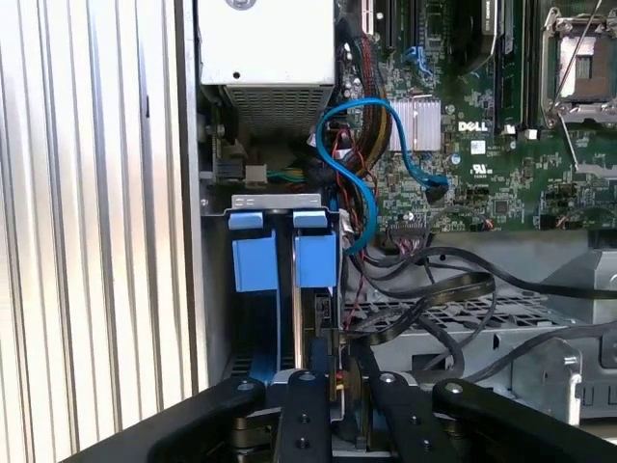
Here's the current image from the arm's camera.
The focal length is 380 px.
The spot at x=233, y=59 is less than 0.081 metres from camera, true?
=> no
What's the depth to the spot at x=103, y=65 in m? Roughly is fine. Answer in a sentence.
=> It's about 0.32 metres away.
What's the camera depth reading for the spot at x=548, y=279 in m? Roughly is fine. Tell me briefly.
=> 0.31 metres from the camera.
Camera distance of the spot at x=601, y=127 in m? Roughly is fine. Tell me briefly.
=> Approximately 0.34 metres.
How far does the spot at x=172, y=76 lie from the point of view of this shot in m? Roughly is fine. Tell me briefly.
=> 0.32 metres, roughly.
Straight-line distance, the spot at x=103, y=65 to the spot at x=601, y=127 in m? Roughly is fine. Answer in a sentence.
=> That's roughly 0.44 metres.
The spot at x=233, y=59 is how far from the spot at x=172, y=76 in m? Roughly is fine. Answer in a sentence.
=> It comes to 0.18 metres.
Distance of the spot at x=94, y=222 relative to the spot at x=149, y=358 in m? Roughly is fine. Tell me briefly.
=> roughly 0.13 metres
